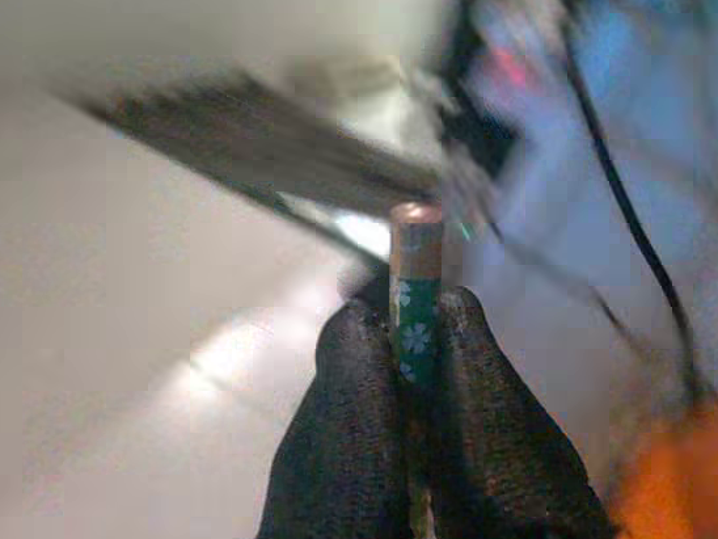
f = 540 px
Which lies at a shorter distance from the camera: the spot at x=193, y=382 or the spot at x=539, y=211?

the spot at x=539, y=211

How much distance separates the camera from the spot at x=515, y=387? No need to be exact.

about 0.07 meters

the depth at the spot at x=205, y=396? No need to be exact.

about 0.88 meters

Need depth of the spot at x=696, y=50 from the camera. No need to be exact.

about 0.34 meters

